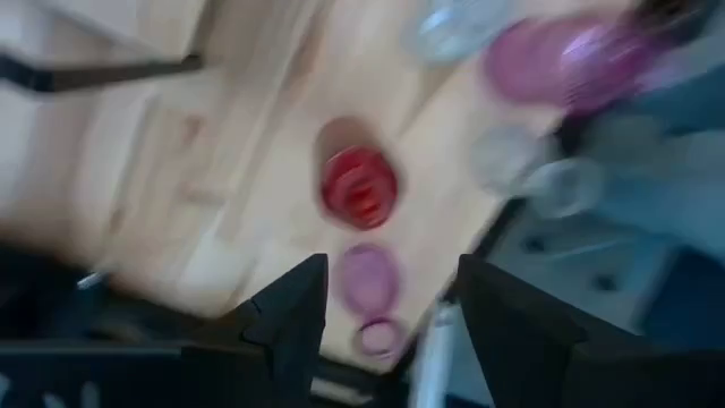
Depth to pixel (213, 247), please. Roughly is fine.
34 cm
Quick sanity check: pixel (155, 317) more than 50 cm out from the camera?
No
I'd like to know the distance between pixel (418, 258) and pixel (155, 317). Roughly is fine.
26 cm
